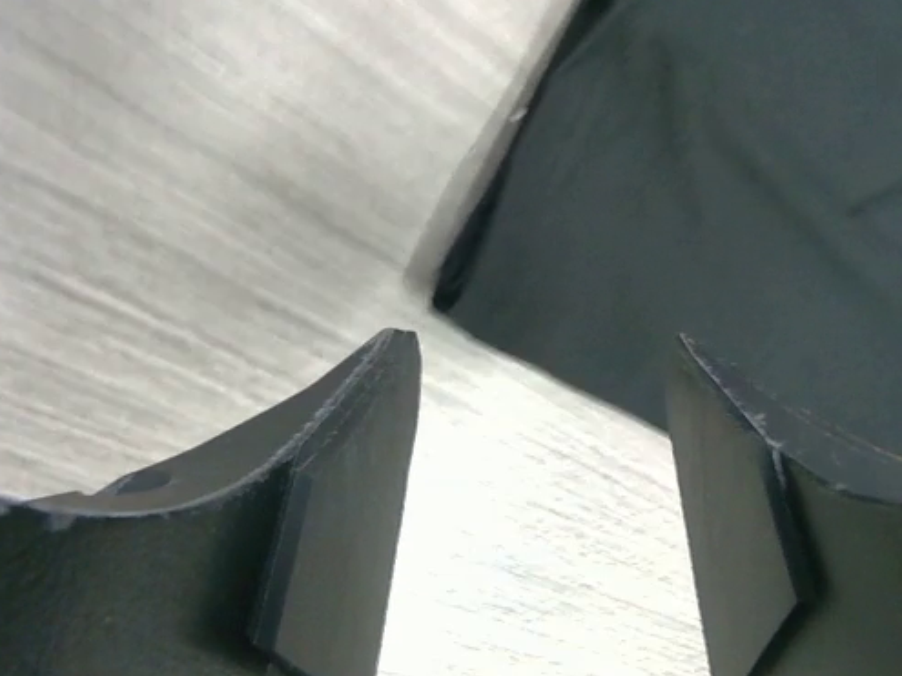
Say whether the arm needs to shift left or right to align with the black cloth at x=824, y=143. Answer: My answer: right.
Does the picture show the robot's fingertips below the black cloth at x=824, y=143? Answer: Yes.
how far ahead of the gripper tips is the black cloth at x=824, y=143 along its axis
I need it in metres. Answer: It's 0.13 meters.
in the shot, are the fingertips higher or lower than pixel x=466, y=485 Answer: The fingertips are higher in the shot.
